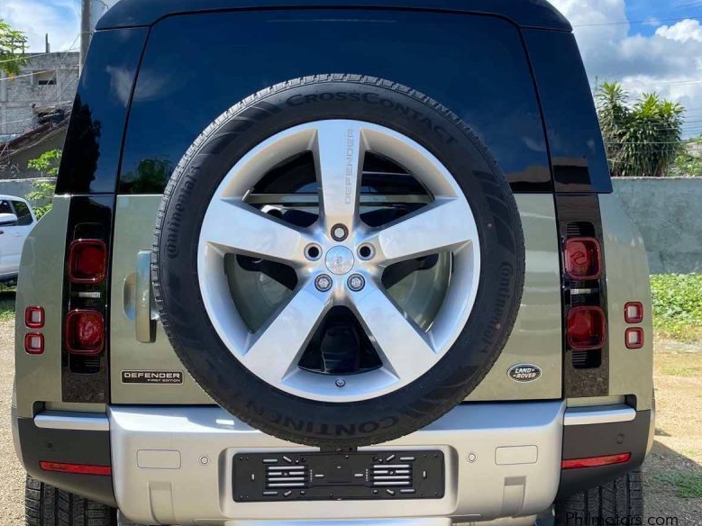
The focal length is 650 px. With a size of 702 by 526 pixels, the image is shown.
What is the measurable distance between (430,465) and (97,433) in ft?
3.13

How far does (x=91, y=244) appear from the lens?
1880 mm

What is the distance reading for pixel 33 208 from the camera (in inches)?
499

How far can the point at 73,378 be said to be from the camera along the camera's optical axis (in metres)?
1.89

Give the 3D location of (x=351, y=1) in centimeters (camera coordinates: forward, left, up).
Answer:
(200, 0, 81)

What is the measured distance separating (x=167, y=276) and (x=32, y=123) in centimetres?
3403

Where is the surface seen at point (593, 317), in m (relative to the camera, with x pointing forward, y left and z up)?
(1.92, -0.72, -0.16)

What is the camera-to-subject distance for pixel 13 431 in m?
2.00

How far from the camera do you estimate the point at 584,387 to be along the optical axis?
6.29 feet

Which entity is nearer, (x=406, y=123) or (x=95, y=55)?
(x=406, y=123)

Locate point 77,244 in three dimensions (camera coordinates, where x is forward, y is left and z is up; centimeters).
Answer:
(188, 80, 5)

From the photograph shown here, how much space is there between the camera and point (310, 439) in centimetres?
160

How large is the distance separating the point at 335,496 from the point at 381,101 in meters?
1.09

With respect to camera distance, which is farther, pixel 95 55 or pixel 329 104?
pixel 95 55

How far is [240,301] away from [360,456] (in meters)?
0.56

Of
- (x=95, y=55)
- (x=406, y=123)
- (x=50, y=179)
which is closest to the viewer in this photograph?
(x=406, y=123)

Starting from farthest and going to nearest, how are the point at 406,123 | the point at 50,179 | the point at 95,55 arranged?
the point at 50,179
the point at 95,55
the point at 406,123

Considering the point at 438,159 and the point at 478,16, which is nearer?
the point at 438,159

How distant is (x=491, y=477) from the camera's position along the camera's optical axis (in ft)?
5.94

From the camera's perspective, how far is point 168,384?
1.86m

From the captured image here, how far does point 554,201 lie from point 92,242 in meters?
1.36

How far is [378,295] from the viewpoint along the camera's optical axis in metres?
1.63

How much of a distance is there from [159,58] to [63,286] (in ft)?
2.40
